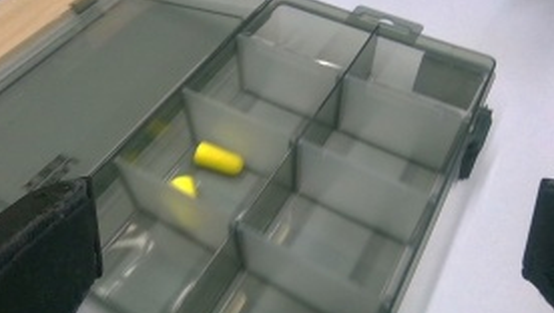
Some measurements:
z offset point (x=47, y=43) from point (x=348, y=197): 9.2 cm
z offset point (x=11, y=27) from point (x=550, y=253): 27.5 cm
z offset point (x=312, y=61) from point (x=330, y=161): 3.4 cm
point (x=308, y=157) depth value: 19.9 cm
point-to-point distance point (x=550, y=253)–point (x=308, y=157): 12.3 cm
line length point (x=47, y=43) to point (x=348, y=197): 23.3 cm
